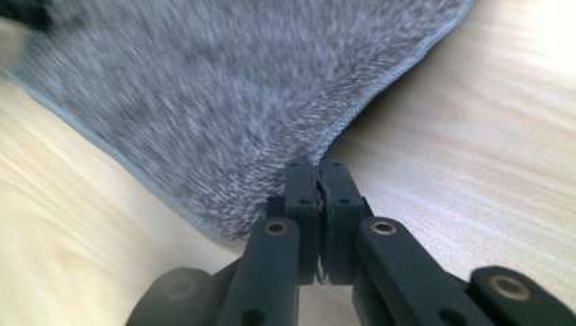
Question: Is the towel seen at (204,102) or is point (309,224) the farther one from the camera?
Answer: towel seen at (204,102)

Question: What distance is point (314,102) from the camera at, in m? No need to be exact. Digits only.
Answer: 0.15

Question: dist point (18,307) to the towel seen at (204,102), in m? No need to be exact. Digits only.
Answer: 0.15

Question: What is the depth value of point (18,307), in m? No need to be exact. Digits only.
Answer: 0.16

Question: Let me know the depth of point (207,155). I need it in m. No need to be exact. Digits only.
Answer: 0.16

